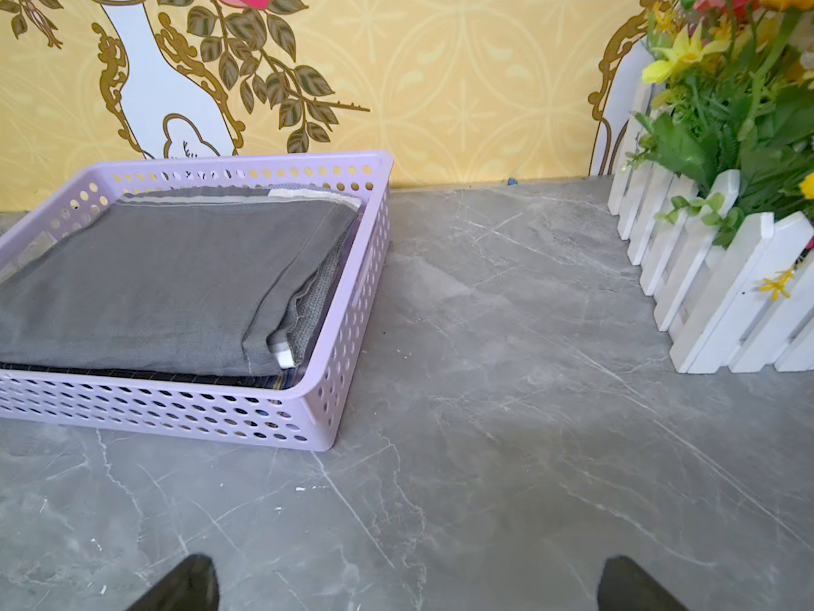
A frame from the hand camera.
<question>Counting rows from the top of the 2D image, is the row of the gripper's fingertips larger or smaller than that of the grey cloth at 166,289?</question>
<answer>larger</answer>
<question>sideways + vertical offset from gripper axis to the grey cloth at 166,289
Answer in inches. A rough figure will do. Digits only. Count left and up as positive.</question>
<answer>[7, -1]</answer>
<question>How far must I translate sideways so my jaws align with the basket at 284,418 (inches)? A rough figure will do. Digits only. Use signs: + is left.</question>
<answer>3</answer>
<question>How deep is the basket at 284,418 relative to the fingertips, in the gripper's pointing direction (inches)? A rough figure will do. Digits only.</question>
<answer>6</answer>
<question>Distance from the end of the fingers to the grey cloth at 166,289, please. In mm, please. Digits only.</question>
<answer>315</answer>
